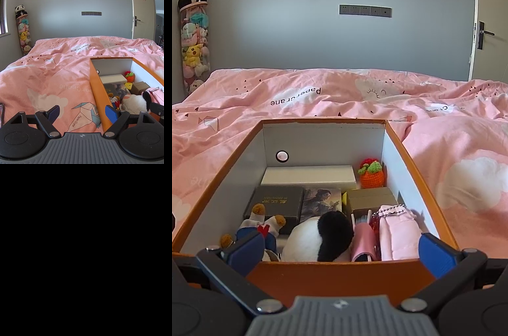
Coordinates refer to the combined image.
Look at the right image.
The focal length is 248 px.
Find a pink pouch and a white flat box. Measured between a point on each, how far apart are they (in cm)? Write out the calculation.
Pink pouch: at (396, 227), depth ≈ 22.1 cm
White flat box: at (309, 175), depth ≈ 41.1 cm
Gap in the image plane ≈ 11.5 cm
Depth gap = 41.1 − 22.1 = 19.0 cm
Total distance = √(gap in the image plane² + depth gap²) = √(11.5² + 19.0²) = 22.2 cm
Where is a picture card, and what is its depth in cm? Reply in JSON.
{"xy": [322, 200], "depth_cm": 35.7}
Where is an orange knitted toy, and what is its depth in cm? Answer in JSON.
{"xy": [371, 171], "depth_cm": 40.0}
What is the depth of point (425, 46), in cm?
181.7
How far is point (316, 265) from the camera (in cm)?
13.0
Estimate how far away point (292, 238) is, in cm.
23.1
